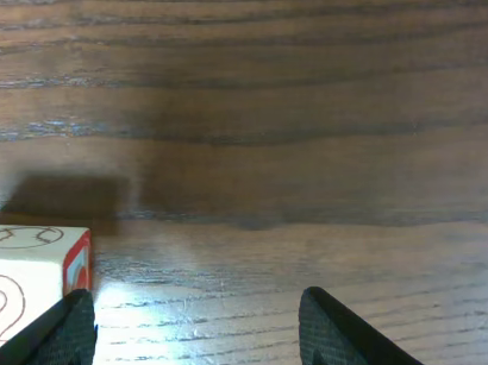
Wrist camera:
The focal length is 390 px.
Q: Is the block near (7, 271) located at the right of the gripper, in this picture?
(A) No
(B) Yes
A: A
